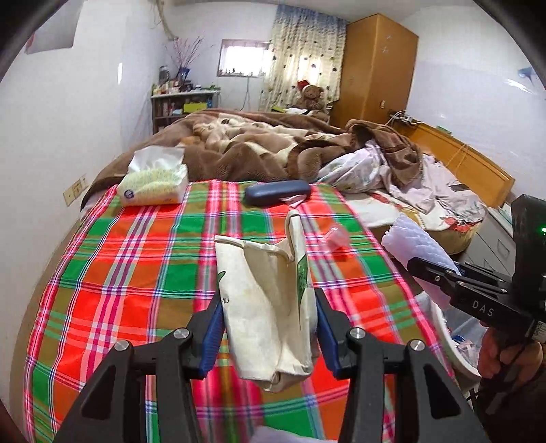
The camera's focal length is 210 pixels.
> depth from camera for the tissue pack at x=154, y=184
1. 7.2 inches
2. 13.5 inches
2. 13.5 inches
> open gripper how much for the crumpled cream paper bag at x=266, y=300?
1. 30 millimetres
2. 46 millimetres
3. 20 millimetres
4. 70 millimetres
2. 46 millimetres
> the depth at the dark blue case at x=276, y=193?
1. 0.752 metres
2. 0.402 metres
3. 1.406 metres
2. 0.402 metres
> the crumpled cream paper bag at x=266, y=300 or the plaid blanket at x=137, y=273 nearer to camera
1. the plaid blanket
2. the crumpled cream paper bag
2. the crumpled cream paper bag
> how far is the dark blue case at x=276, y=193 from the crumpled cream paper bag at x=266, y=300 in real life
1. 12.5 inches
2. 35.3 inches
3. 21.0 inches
1. 12.5 inches
